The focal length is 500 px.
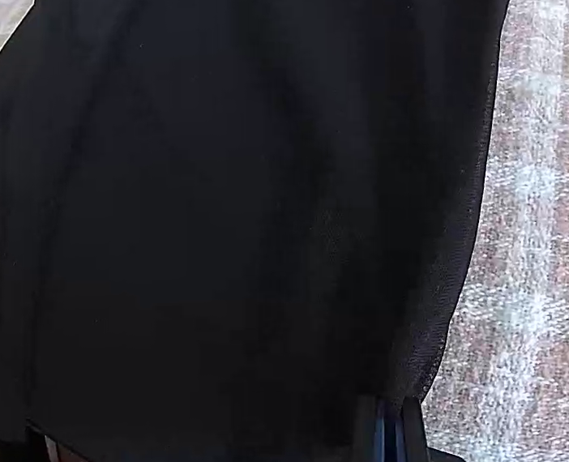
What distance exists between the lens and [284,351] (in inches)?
5.35

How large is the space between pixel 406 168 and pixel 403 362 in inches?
2.18

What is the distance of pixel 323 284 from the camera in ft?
0.453

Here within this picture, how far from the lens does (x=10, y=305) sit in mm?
172

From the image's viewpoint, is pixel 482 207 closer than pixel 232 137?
Yes

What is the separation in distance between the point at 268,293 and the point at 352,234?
0.096 feet

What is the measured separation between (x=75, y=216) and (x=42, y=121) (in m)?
0.059

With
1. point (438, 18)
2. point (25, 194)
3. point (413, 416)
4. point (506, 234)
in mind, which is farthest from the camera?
point (25, 194)

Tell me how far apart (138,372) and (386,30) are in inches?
5.53

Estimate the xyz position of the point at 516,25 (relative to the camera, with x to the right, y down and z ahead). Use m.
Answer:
(0.084, -0.082, 0.166)

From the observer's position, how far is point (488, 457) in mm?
113

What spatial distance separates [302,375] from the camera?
0.431 feet

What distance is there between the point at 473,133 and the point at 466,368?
67 mm

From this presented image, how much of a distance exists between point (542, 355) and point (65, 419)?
15.3 cm

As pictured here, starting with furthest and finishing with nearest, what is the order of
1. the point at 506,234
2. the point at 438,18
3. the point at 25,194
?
the point at 25,194 > the point at 438,18 > the point at 506,234

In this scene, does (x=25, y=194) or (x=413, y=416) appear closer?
(x=413, y=416)

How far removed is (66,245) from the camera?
17.6cm

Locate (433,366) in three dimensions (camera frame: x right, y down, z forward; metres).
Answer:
(0.038, 0.035, 0.122)

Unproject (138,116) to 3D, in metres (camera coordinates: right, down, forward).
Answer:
(-0.058, -0.045, 0.187)

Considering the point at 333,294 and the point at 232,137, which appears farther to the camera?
the point at 232,137

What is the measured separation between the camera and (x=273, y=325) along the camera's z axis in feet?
0.458

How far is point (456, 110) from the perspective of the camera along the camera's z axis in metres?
0.140

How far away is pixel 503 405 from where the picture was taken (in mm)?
117
